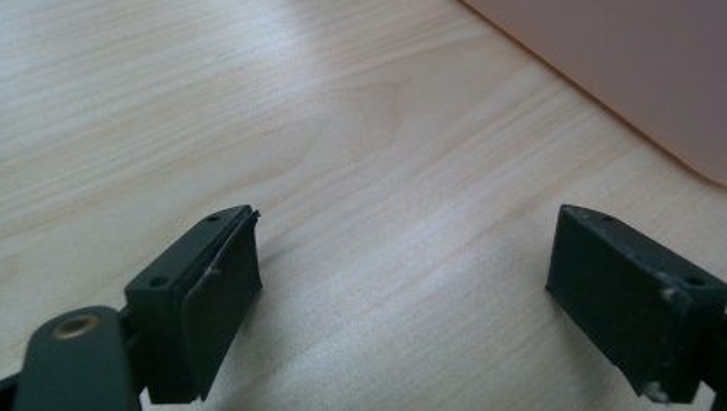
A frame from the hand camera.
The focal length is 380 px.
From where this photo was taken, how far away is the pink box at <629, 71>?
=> Maybe 11.9 centimeters.
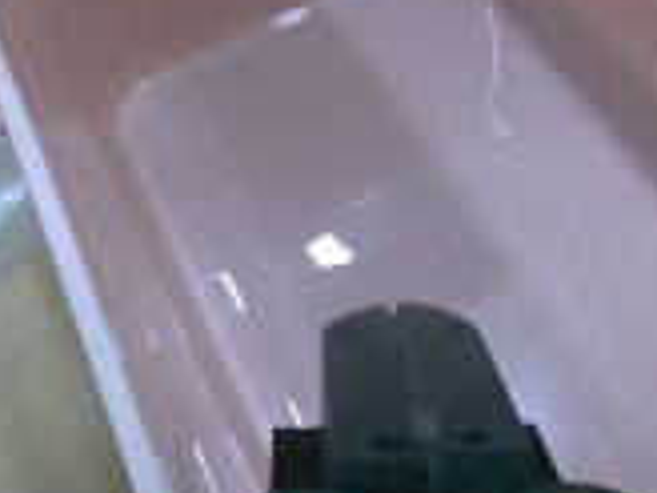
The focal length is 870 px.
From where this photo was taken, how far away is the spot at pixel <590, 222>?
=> Maybe 23.6 centimeters.
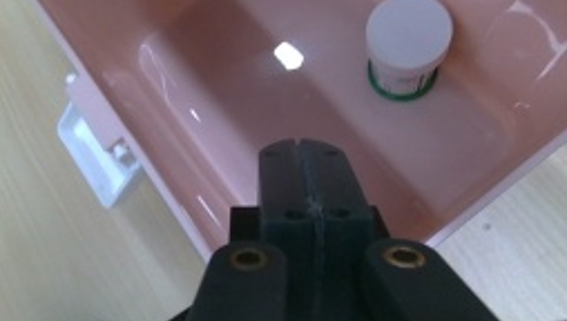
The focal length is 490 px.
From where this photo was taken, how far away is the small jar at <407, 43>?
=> Maybe 23.4 centimeters.
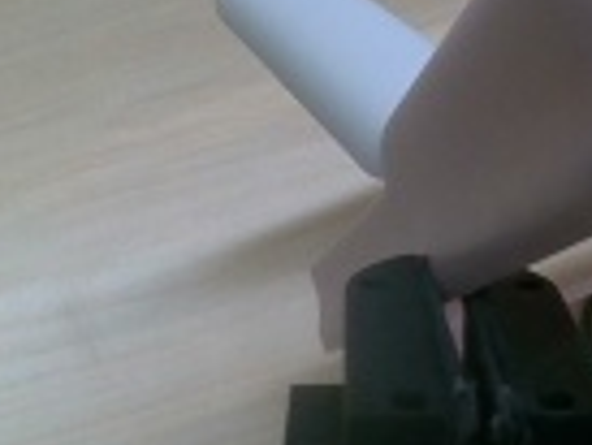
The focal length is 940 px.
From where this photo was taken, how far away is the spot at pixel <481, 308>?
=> Maybe 10.1 centimeters.
